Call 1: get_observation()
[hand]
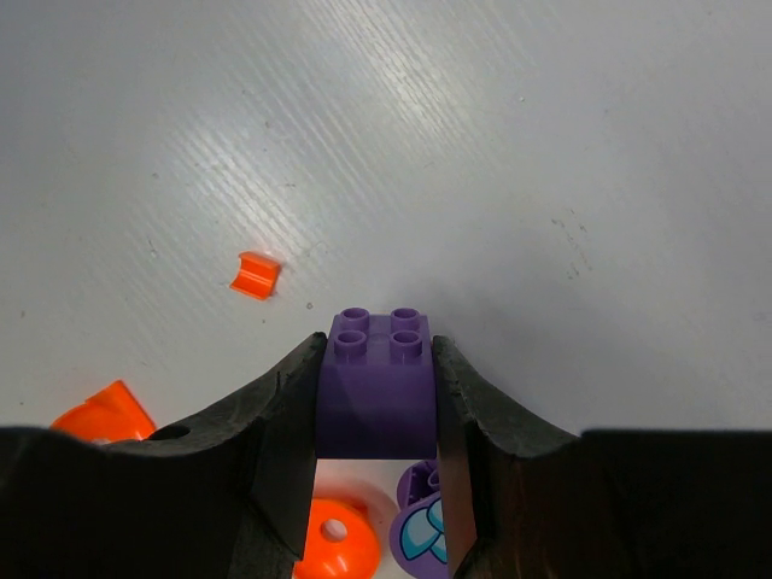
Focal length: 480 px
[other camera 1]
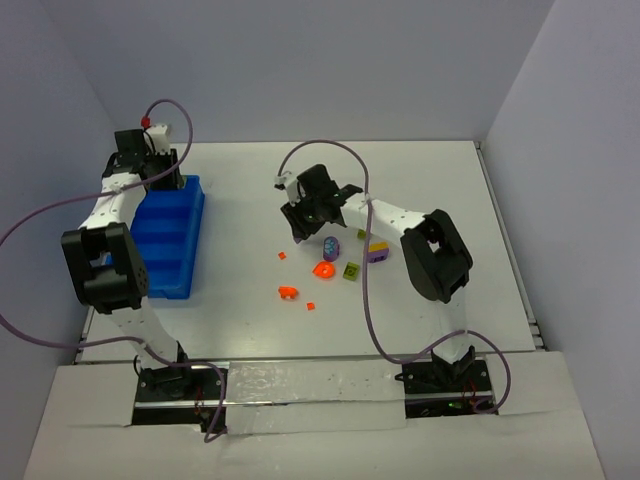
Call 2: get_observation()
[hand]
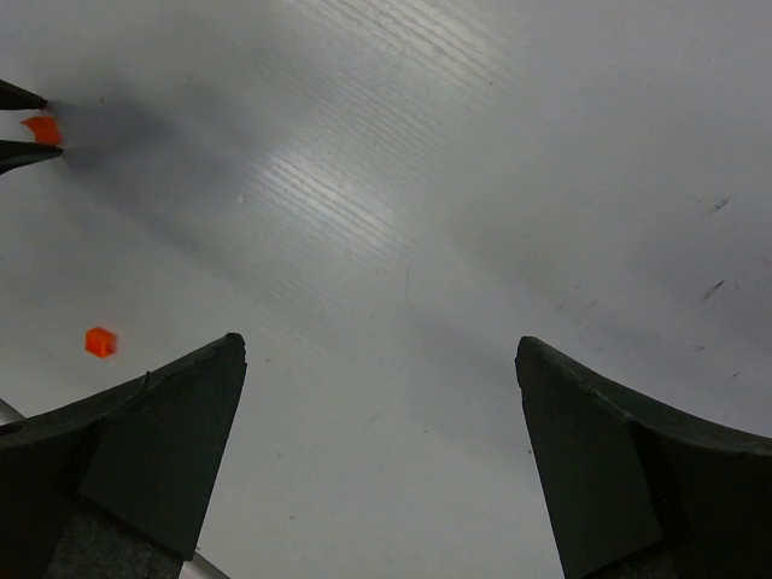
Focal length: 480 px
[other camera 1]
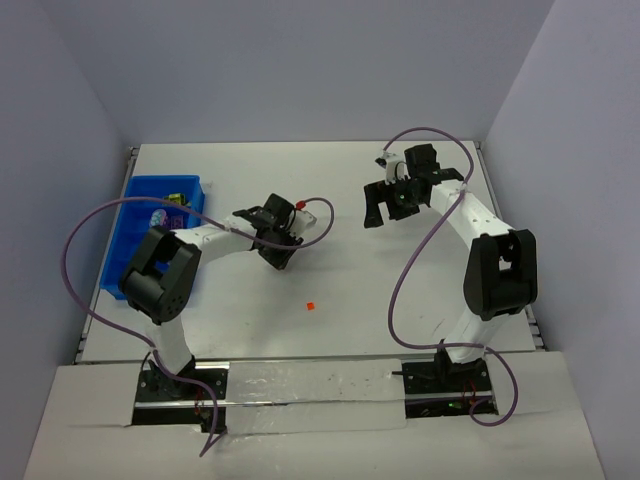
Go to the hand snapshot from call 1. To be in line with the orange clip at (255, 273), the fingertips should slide 5.5 cm to the left.
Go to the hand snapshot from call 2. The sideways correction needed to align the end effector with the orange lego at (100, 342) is 20.1 cm to the left.
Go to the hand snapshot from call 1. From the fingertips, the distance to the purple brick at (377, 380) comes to 2.2 cm.
